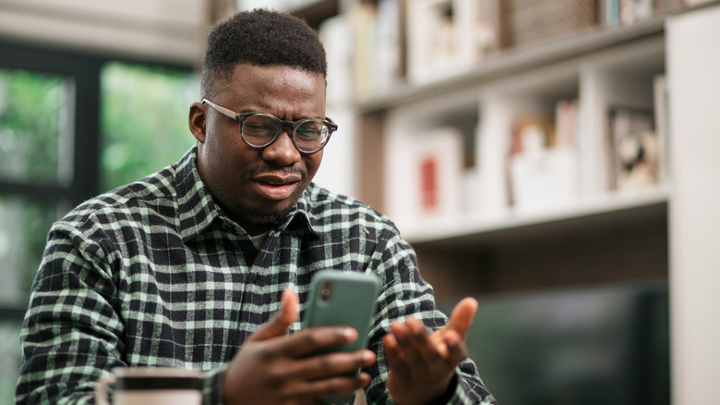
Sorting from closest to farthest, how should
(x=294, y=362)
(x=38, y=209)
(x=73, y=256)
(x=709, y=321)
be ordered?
(x=294, y=362)
(x=73, y=256)
(x=709, y=321)
(x=38, y=209)

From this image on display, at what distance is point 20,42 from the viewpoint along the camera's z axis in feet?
12.6

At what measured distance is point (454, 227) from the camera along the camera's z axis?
2.81 m

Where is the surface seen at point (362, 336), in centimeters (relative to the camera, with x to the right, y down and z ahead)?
(0, 14, 96)

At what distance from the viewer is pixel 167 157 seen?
4.17 m

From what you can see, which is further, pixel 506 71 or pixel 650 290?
pixel 506 71

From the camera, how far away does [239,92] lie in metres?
1.29

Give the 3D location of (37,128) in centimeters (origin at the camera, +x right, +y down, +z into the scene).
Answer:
(-142, -32, 391)

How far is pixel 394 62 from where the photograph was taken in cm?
299

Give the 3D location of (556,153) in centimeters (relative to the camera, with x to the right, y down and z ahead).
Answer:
(55, -14, 249)

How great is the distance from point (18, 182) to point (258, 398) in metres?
3.25

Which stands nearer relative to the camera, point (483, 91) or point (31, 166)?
point (483, 91)

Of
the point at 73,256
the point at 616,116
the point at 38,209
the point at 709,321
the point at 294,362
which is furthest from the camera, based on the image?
the point at 38,209

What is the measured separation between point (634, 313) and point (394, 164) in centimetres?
107

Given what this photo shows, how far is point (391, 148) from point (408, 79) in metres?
0.25

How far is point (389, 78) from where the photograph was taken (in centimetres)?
301

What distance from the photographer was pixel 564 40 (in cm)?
241

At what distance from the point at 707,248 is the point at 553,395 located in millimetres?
645

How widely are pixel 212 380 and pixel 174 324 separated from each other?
0.36m

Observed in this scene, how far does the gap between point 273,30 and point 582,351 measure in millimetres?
1429

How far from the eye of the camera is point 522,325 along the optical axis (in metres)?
2.56

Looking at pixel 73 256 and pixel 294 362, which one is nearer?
pixel 294 362

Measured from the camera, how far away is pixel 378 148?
3094 mm
